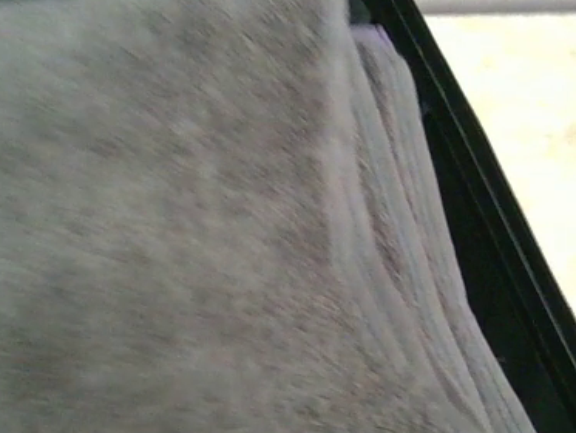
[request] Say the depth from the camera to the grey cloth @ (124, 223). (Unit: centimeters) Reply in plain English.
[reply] The grey cloth @ (124, 223) has a depth from the camera of 16.8 cm.
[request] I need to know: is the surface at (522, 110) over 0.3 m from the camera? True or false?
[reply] true
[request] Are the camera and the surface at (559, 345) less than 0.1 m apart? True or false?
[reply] false
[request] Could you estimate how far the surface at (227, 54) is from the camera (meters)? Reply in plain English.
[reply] The depth of the surface at (227, 54) is 0.183 m.
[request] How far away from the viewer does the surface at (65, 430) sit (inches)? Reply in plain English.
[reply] The camera is separated from the surface at (65, 430) by 5.6 in.
